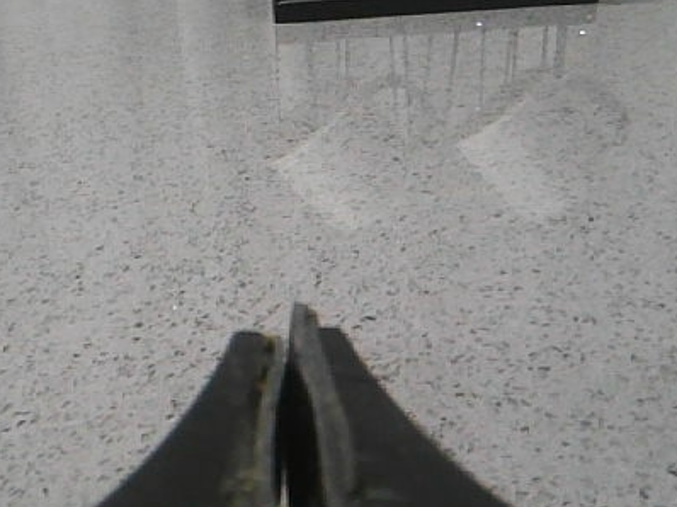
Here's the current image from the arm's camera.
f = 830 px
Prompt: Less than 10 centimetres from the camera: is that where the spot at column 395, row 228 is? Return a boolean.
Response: false

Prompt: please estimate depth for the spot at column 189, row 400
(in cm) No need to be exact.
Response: It's roughly 23 centimetres from the lens.

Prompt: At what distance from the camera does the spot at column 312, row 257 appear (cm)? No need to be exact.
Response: The camera is 29 centimetres from the spot at column 312, row 257.

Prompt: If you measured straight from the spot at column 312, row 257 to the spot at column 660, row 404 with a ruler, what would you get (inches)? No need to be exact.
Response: Looks like 5 inches.

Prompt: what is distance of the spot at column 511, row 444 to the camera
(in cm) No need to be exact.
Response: Looks like 21 centimetres.

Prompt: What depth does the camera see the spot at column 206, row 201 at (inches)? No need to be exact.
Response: I'd estimate 13 inches.

